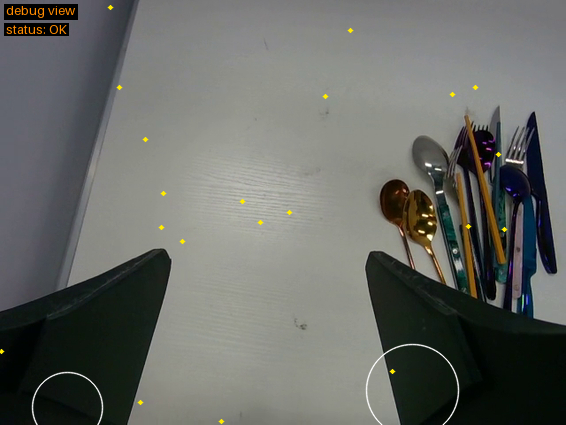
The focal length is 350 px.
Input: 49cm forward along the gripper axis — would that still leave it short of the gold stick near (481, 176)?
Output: No.
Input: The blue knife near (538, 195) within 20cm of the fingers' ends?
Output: No.
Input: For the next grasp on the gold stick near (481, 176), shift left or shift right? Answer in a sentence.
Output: I'd say right.
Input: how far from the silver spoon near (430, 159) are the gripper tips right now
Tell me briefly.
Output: About 35.5cm.
